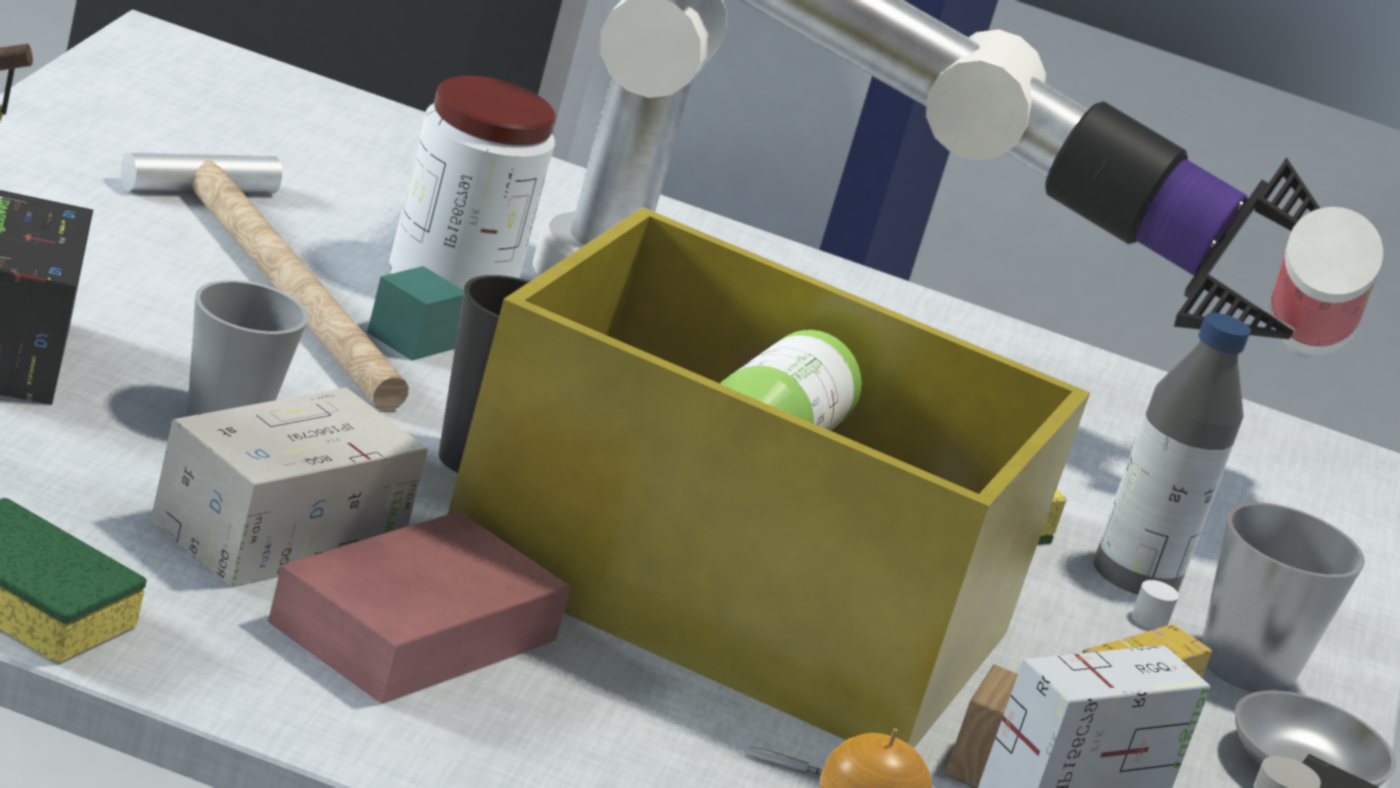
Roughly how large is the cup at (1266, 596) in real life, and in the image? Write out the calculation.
True size ≈ 12.0 cm
Opposite edges: (1225, 681), (1308, 514)
Size in pixels = √((1308 - 1225)² + (681 - 514)²) = 186 px
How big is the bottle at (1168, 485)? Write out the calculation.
True size ≈ 19.2 cm
Opposite edges: (1130, 592), (1230, 316)
Size in pixels = √((1230 - 1130)² + (592 - 316)²) = 294 px
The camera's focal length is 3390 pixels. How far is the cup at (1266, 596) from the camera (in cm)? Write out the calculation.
Distance = focal length × true size / size in pixels = 3390 × 12.0 / 186 = 218.7 cm
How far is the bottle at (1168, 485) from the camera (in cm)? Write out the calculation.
Distance = focal length × true size / size in pixels = 3390 × 19.2 / 294 = 221.4 cm
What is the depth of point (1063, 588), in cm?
215.7
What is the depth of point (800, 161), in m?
5.411
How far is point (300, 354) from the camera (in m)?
2.170
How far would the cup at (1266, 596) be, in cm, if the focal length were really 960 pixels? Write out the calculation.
Distance = focal length × true size / size in pixels = 960 × 12.0 / 186 = 61.9 cm
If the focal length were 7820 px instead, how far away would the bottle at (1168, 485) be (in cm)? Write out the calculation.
Distance = focal length × true size / size in pixels = 7820 × 19.2 / 294 = 510.7 cm
